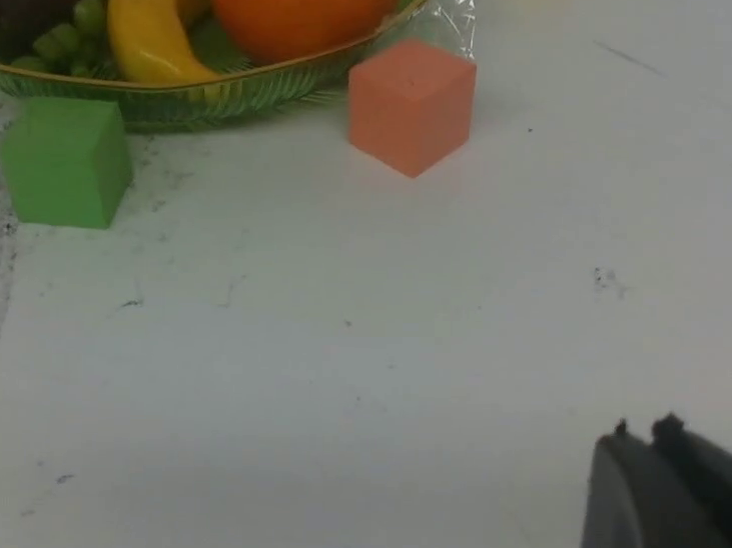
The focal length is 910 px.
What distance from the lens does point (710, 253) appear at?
33.6cm

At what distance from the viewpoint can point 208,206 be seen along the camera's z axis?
0.351m

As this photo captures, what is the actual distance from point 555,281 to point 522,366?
0.043m

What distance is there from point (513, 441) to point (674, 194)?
0.462 ft

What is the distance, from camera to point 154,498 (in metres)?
0.253

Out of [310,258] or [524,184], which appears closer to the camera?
[310,258]

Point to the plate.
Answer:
(193, 95)

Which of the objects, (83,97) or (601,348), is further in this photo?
(83,97)

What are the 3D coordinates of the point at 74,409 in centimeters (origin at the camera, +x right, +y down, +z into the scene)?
(-9.0, 4.2, 27.6)

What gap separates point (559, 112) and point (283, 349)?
180 mm

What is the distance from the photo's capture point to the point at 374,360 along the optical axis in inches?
11.59

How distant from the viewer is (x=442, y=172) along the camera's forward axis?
0.368m

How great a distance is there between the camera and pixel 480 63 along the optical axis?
0.433 metres

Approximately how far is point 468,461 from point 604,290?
0.296 feet

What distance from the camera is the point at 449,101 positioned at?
1.164 ft

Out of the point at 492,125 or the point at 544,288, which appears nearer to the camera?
the point at 544,288

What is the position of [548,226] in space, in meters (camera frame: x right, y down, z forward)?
(0.068, -0.018, 0.346)

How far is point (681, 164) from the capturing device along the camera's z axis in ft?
1.232
